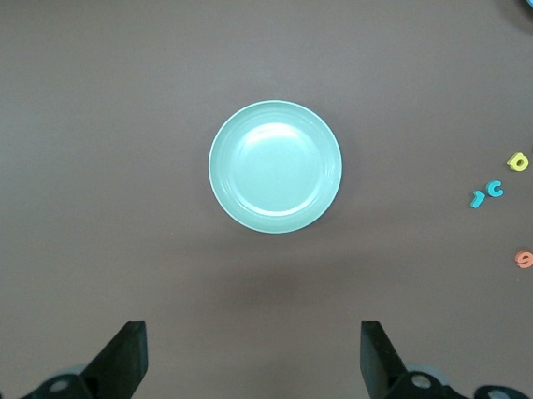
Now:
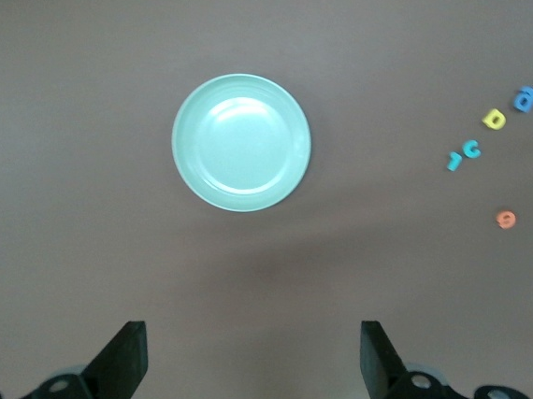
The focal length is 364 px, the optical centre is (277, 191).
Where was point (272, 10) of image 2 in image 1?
[314, 44]
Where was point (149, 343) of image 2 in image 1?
[162, 358]
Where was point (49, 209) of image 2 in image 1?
[78, 216]
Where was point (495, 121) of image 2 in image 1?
[518, 163]
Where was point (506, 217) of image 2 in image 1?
[525, 257]
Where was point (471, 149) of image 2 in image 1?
[495, 189]
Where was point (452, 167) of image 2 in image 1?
[475, 205]
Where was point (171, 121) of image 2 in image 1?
[208, 140]
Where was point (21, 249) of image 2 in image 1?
[47, 254]
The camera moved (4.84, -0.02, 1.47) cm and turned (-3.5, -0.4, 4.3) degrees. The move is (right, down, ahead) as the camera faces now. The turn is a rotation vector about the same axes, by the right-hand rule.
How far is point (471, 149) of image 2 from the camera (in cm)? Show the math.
Match in image 1: (495, 189)
Lens distortion: small
With the camera's turn undone = (495, 189) rotated by (3.5, 0.4, -4.3) degrees = (498, 150)
Parallax in x = 498 − 471 = 27 px
Pixels from centre = 498 − 277 = 221 px
Depth = (focal length × move right − pixels from centre × move ahead) ÷ parallax = (364 × 4.84 − 221 × 1.47) ÷ 27 = (1761.76 − 324.87) ÷ 27 = 1436.89 ÷ 27 = 53.2 cm
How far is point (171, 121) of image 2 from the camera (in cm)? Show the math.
Match in image 1: (208, 140)
Lens distortion: small
With the camera's turn undone = (208, 140) rotated by (3.5, 0.4, -4.3) degrees = (205, 123)
Parallax in x = 205 − 171 = 34 px
Pixels from centre = 205 − 277 = -72 px
Depth = (focal length × move right − pixels from centre × move ahead) ÷ parallax = (364 × 4.84 − (-72) × 1.47) ÷ 34 = (1761.76 − (-105.84)) ÷ 34 = 1867.6 ÷ 34 = 54.9 cm
